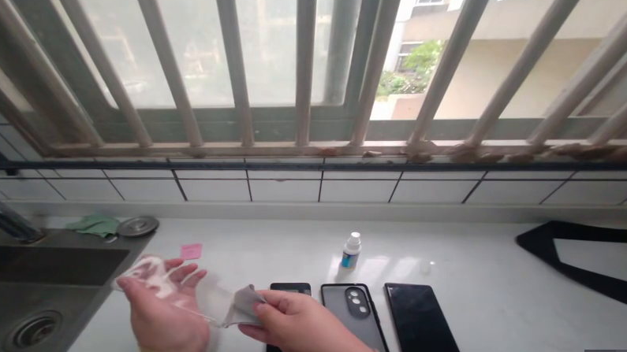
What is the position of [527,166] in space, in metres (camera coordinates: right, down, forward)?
(0.374, -0.010, 0.530)

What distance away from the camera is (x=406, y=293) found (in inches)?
15.42

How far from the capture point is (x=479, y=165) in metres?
0.53

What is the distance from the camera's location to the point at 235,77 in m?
0.40

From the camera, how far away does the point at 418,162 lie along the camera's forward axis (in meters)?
0.51

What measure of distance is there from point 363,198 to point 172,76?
44.9 centimetres

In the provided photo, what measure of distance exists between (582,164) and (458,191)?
0.611ft

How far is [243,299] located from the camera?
0.928 ft

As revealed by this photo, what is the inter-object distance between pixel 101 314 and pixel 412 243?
0.56 m

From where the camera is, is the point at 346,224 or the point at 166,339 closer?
the point at 166,339

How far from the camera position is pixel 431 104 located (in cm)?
46.0

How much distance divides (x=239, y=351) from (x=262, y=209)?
34.4 centimetres

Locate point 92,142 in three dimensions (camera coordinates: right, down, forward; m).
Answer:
(-0.424, -0.086, 0.450)

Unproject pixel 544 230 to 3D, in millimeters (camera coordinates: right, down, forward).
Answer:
(464, 159, 577)

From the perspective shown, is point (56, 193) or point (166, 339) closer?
point (166, 339)

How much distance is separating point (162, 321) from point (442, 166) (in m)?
0.54

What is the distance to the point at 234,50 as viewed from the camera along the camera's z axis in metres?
0.38

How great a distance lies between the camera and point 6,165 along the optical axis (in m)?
0.44

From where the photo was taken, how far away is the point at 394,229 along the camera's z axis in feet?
1.75

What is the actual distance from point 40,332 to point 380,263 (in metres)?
0.80
